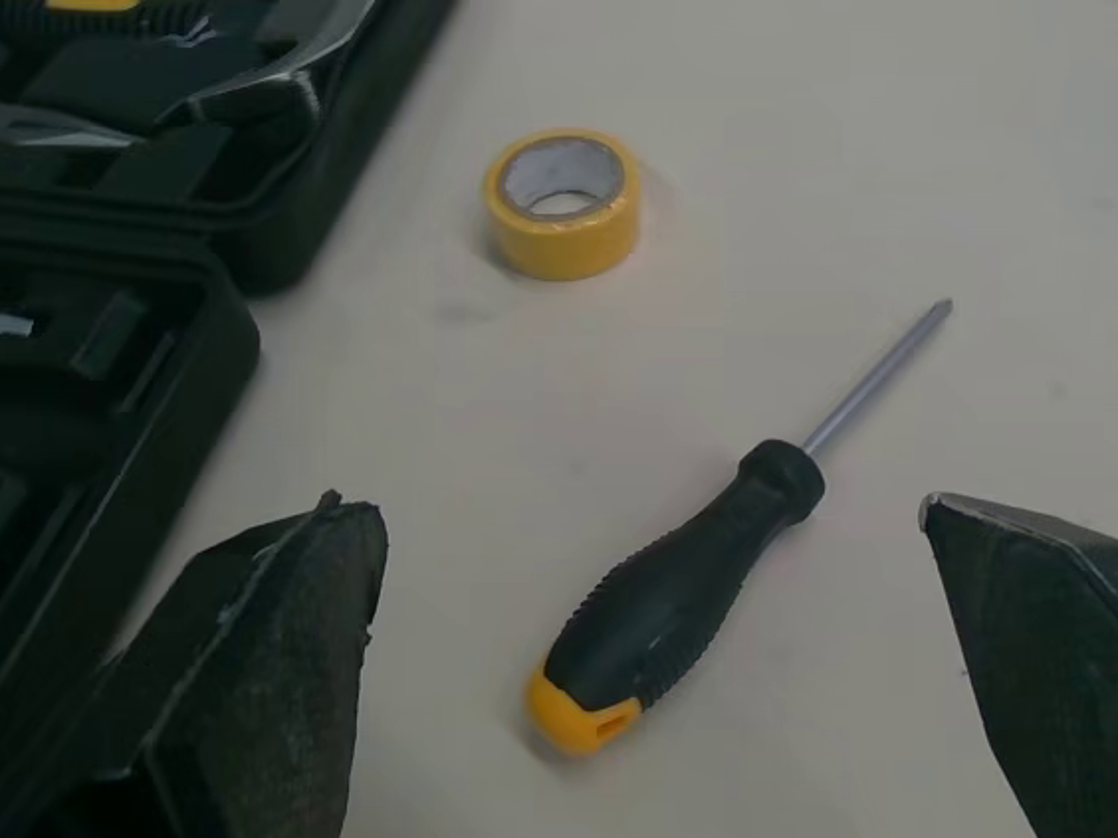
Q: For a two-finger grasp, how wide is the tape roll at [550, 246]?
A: ~0.046 m
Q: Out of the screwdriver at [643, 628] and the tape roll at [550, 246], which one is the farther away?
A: the tape roll
